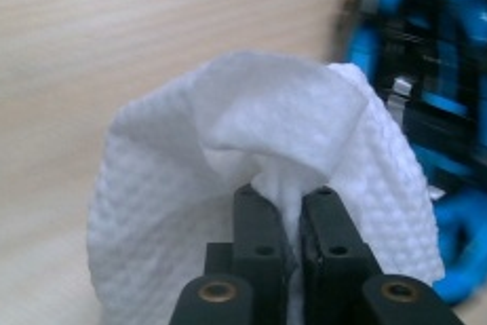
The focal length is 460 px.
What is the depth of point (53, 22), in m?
0.167
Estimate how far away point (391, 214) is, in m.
0.095
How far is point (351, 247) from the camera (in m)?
0.072
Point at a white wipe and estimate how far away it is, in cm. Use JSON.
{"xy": [256, 148], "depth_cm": 8.9}
